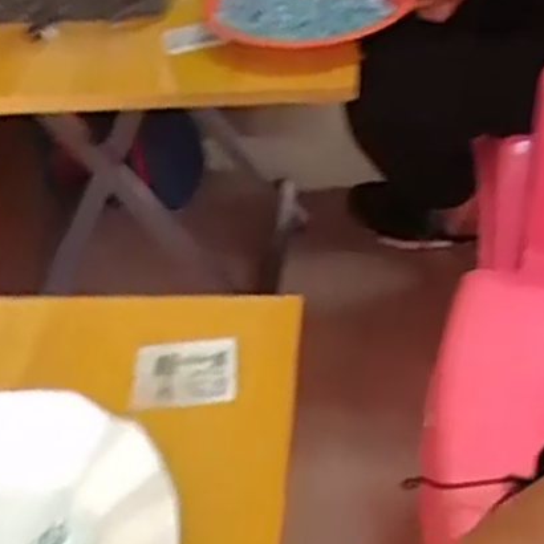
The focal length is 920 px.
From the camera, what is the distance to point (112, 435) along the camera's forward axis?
488 millimetres

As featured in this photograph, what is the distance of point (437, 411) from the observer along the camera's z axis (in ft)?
2.536

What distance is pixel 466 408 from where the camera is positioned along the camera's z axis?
2.527 ft

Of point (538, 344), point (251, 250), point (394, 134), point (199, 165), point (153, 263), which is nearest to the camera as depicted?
point (538, 344)

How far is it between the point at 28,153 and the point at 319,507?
52.2cm

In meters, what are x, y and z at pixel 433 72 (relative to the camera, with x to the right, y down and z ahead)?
(0.171, -0.212, 0.955)

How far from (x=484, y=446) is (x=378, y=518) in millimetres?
304

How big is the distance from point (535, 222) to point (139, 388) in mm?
443

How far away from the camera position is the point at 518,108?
986 millimetres

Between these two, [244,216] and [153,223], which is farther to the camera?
[244,216]

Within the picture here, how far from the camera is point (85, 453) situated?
1.594ft

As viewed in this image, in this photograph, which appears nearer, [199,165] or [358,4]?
[358,4]

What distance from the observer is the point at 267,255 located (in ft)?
4.452

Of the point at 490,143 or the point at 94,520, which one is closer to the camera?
the point at 94,520

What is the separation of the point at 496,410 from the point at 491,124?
0.366 meters

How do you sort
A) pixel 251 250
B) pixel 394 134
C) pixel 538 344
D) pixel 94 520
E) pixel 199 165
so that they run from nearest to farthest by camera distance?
pixel 94 520 < pixel 538 344 < pixel 394 134 < pixel 251 250 < pixel 199 165

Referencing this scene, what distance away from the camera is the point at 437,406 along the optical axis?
2.539 feet

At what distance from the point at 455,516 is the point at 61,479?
1.013 feet

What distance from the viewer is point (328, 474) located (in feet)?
3.363

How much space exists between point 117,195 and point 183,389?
549mm

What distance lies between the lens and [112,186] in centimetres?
104.3

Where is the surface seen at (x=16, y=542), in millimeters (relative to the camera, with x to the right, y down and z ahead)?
(-125, 132, 462)

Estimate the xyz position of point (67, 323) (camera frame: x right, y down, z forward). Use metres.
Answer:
(-0.133, 0.033, 0.600)
